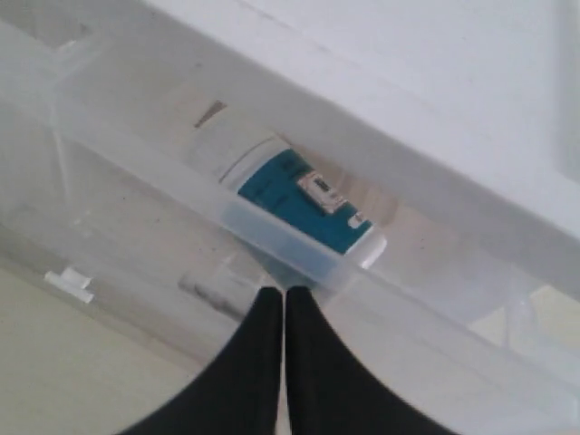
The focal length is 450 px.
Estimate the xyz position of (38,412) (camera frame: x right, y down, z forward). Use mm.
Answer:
(-139, 119, 250)

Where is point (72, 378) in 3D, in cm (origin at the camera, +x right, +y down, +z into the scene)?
(-12.7, 10.6, 26.5)

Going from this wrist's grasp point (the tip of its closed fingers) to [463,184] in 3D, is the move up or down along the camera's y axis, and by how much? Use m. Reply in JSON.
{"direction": "up", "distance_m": 0.035}

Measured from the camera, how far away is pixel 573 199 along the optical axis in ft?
0.377

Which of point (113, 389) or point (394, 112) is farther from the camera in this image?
point (113, 389)

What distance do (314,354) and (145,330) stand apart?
0.703 feet

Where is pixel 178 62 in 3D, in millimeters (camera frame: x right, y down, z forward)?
(-28, -34, 113)

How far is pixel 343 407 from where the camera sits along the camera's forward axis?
0.216 feet

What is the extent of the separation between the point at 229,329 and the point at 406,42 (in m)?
0.168

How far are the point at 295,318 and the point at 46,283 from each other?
0.223m

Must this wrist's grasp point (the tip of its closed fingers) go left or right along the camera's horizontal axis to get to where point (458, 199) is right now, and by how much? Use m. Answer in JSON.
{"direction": "right", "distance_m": 0.043}

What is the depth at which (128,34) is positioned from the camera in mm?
112

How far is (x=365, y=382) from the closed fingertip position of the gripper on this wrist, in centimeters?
4.8

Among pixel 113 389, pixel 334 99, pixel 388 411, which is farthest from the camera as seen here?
pixel 113 389

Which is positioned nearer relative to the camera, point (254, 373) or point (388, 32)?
point (254, 373)

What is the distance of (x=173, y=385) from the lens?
27.9cm

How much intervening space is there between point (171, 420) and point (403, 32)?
0.126 metres

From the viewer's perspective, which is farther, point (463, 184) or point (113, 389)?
point (113, 389)

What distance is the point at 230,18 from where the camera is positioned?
109 millimetres

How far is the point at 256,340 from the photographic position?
87mm

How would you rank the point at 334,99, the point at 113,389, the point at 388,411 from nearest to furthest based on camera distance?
the point at 388,411 → the point at 334,99 → the point at 113,389

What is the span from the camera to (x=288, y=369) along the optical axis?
0.095 meters

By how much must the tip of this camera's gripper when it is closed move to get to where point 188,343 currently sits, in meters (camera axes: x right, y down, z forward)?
(-0.060, 0.054, 0.148)

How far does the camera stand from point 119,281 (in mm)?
240

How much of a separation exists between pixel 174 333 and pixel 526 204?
21.3 centimetres

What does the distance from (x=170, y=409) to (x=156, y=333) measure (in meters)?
0.221

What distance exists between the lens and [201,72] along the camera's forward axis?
0.113 metres
